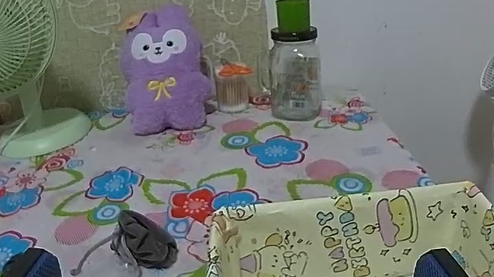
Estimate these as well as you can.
[request] In terms of distance from the camera, is the yellow box at pixel (357, 241) closer or farther than the green lid?
[reply] closer
[request] Relative position in the image: is the purple plush toy right or left of the green lid?
[reply] left
[request] Is the purple plush toy over 23 centimetres wide?
[reply] no
[request] I'm trying to figure out the layout here. Is the purple plush toy on the left or the right of the yellow box at pixel (357, 241) in the photo?
[reply] left
[request] Toward the yellow box at pixel (357, 241) in the image: is the purple plush toy moved up or down?
[reply] down
[request] Tell me whether the purple plush toy has to head closer to the camera or farther from the camera to reach the yellow box at pixel (357, 241).
[reply] closer
